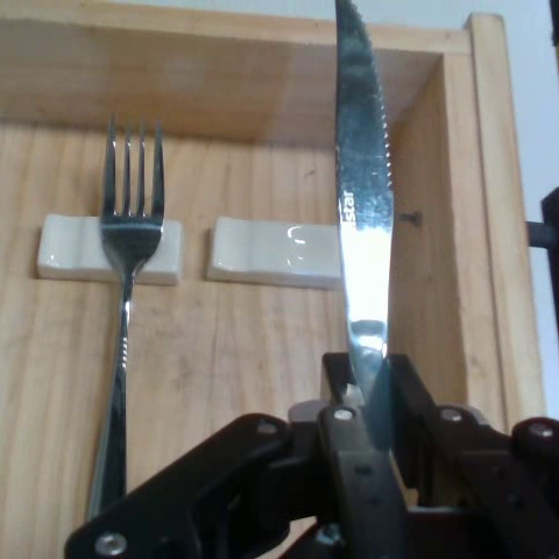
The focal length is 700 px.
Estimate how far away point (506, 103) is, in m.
0.344
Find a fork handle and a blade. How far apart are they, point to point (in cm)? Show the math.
Fork handle: pixel (108, 478), depth ≈ 34.0 cm
Blade: pixel (362, 165), depth ≈ 18.0 cm
Difference across the image ≈ 15.7 cm
Depth difference = 34.0 - 18.0 = 16.0 cm
Distance = √(difference across the image² + depth difference²) = √(15.7² + 16.0²) = 22.4 cm
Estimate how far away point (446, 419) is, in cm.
14.0
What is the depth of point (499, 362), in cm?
29.5
